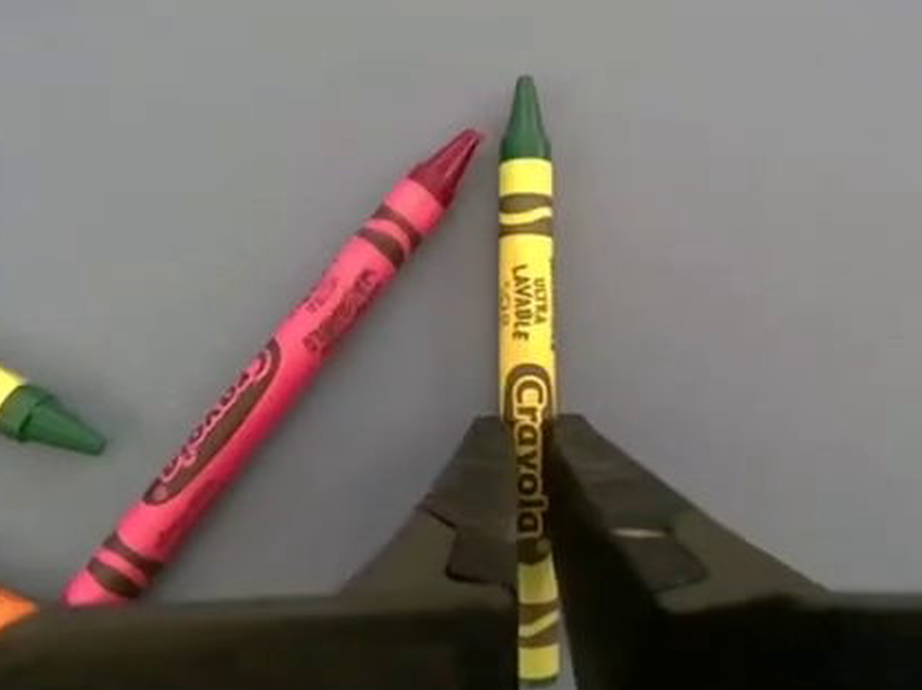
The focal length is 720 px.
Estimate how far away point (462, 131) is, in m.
0.115
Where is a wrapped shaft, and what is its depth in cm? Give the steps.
Pixel: (526, 422)
Endpoints: (523, 80), (533, 684)
Size in the image = √((533 − 523)² + (684 − 80)²) = 604 px
True size ≈ 9.1 cm
Depth = focal length × true size / size in the image = 720 × 9.1 / 604 = 10.8 cm
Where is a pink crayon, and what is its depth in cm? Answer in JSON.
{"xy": [276, 386], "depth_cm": 10.3}
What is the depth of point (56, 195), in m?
0.108
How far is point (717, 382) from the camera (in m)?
0.117
